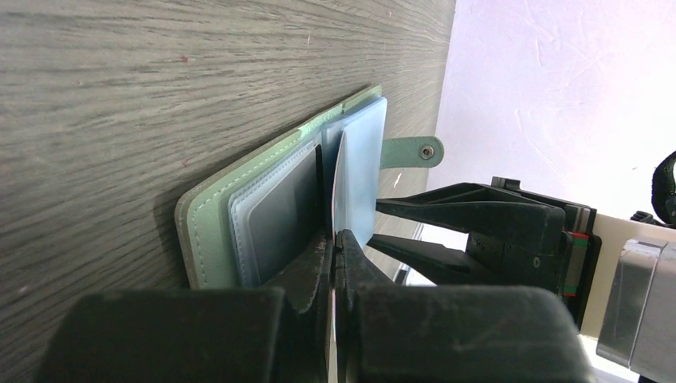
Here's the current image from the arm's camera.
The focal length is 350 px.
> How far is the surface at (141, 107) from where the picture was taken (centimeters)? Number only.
6.9
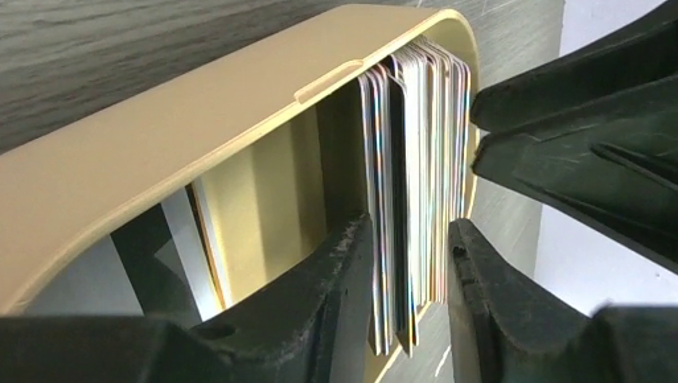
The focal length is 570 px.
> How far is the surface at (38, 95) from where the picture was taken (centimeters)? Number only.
11.6
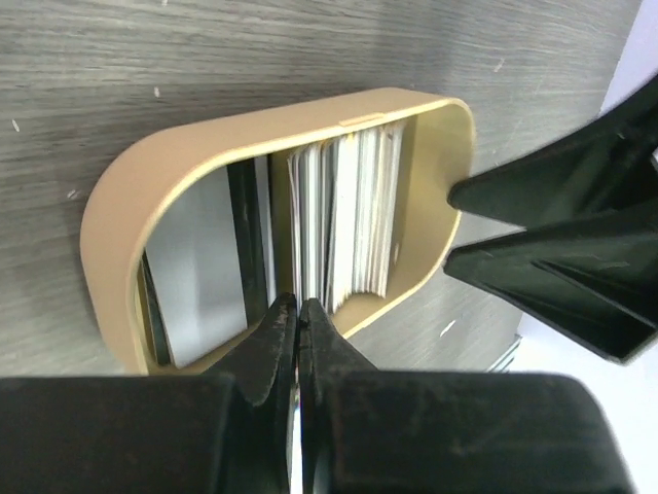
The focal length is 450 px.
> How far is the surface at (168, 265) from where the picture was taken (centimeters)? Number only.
15.5
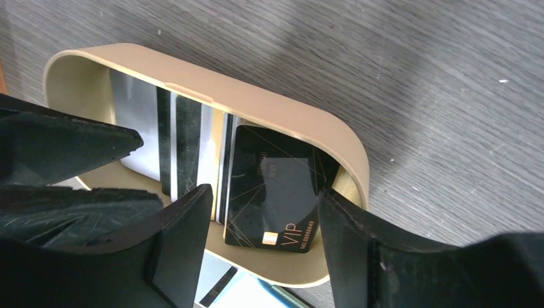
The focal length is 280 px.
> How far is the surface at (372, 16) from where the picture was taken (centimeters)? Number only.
12.2
